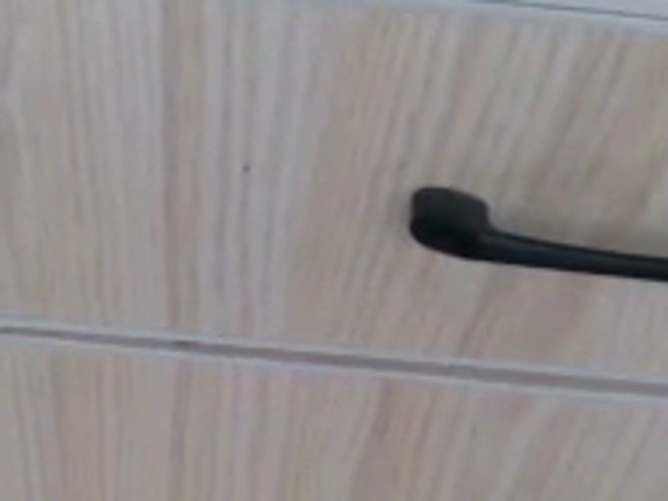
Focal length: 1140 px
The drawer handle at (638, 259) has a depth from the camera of 311 mm.
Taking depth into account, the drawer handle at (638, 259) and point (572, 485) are 119 mm apart.
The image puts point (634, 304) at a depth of 338 mm.
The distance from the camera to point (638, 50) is 280 mm.
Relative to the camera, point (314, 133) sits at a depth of 296 mm.
